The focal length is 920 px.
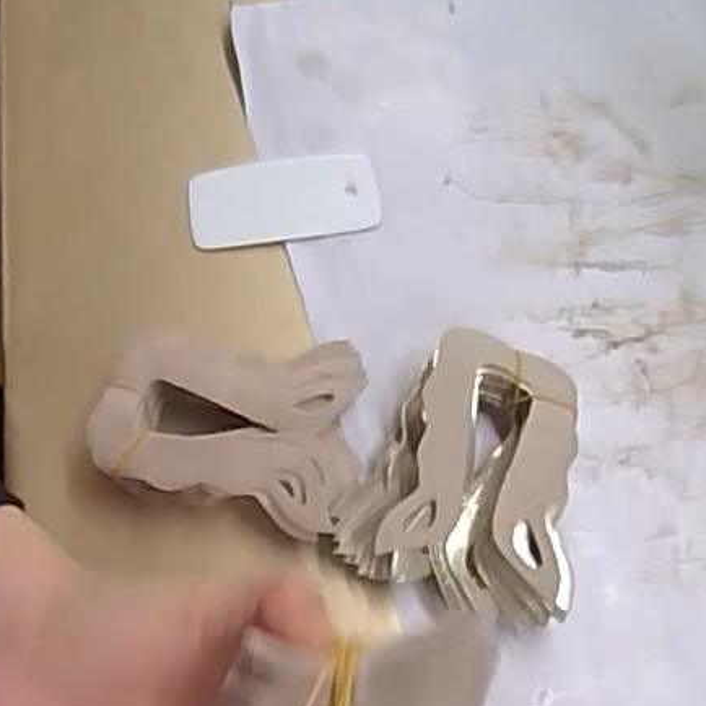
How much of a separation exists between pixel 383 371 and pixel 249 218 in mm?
110

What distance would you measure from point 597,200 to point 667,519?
172 mm

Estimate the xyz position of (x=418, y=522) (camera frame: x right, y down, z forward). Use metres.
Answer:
(0.027, 0.069, 0.406)

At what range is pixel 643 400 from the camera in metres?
0.462

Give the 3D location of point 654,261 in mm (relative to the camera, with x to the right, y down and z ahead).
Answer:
(157, -50, 495)

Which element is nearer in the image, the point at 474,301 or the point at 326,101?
the point at 474,301

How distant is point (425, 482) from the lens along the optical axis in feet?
1.346

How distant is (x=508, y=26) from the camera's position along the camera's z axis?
0.559m

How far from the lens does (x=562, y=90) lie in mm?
543

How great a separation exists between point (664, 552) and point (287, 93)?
1.018 feet

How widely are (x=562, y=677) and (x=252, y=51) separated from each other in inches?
14.51

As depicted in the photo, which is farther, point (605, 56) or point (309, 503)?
point (605, 56)

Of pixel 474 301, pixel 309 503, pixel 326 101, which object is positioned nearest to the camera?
pixel 309 503

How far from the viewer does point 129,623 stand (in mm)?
290

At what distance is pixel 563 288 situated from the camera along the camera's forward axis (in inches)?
19.12

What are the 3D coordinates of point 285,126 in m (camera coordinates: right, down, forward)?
(-0.039, -0.132, 0.522)

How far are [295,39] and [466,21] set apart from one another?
109 millimetres

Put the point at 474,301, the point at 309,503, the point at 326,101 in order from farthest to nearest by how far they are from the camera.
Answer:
the point at 326,101, the point at 474,301, the point at 309,503

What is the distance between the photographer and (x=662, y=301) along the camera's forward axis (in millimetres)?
485

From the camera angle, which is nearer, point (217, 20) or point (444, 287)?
point (444, 287)

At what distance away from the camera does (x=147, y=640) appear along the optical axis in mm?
287

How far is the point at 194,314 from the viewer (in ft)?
1.547

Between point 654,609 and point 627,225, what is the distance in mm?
194
